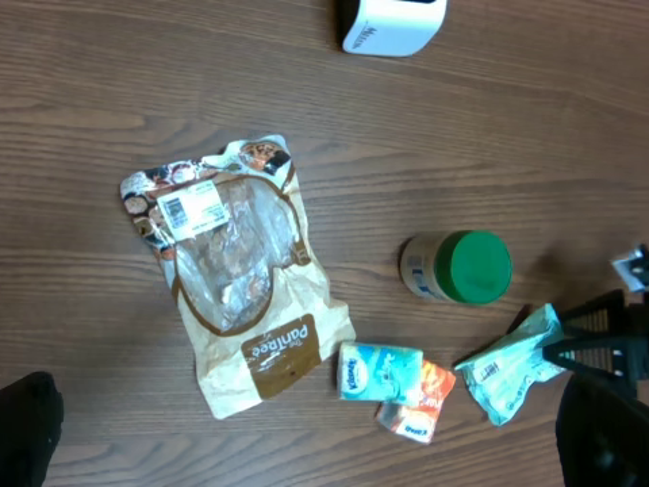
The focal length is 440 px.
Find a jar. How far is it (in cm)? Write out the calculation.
Pixel: (454, 265)
Endpoints: (400, 267), (511, 267)
Apparent size = 511 - 400 = 111 px
Real size: about 10.0 cm
Distance from the camera = focal length * real size / apparent size = 440 * 10.0 / 111 = 39.6 cm
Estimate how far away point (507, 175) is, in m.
0.497
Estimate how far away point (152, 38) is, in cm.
39.3
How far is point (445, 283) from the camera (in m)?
0.382
